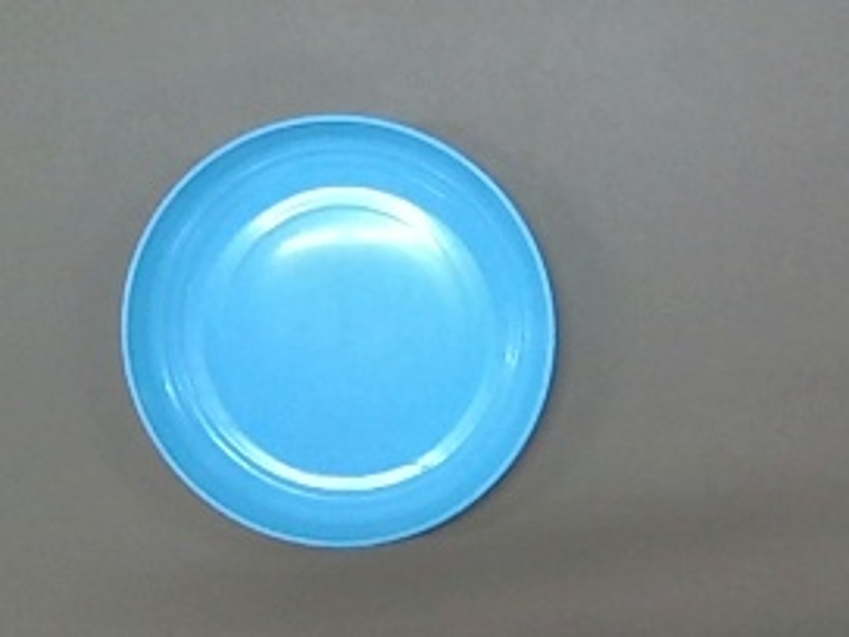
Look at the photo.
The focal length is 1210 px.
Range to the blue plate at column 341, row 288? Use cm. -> 56.7cm
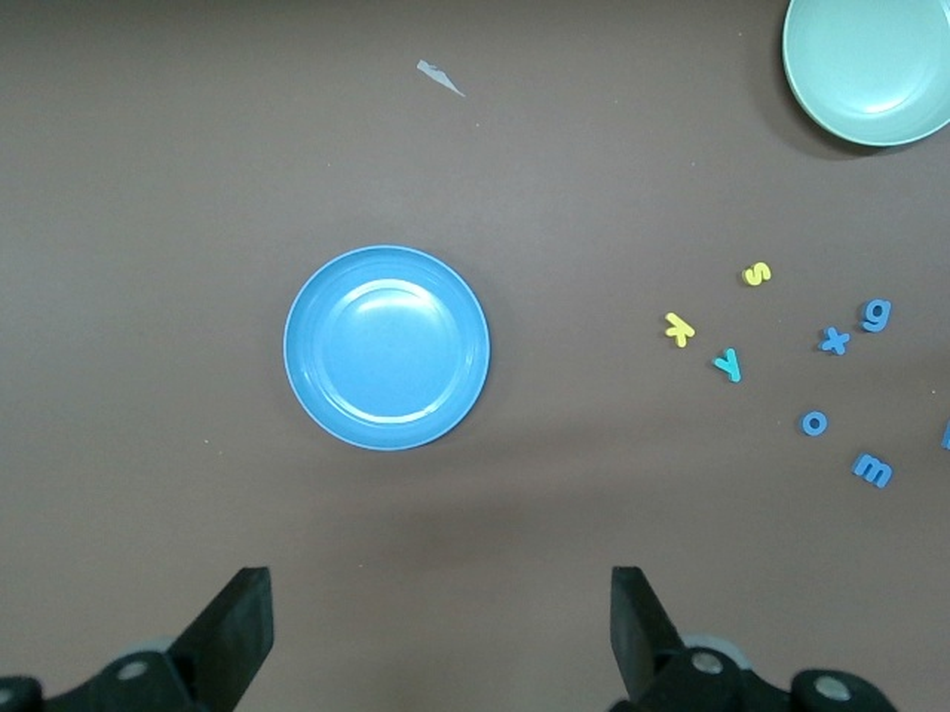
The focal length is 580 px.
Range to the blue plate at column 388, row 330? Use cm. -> 56.7cm
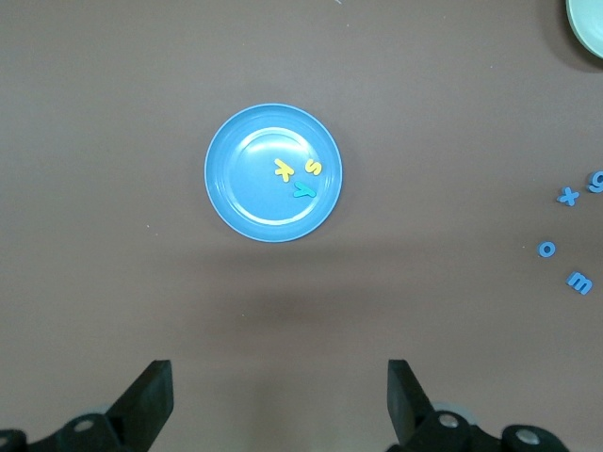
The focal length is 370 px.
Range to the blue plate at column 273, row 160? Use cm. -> 53.6cm
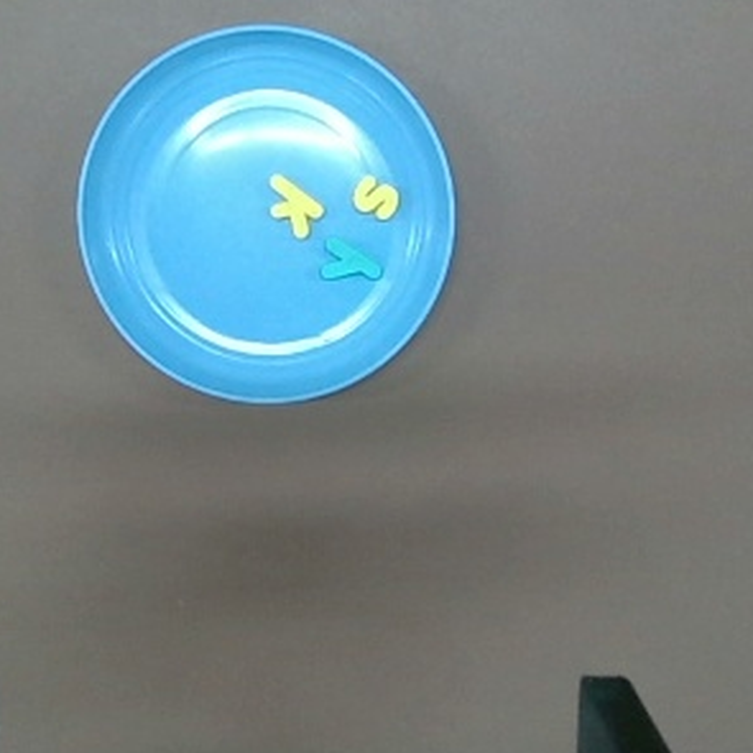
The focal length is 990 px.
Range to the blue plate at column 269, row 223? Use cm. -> 53.5cm
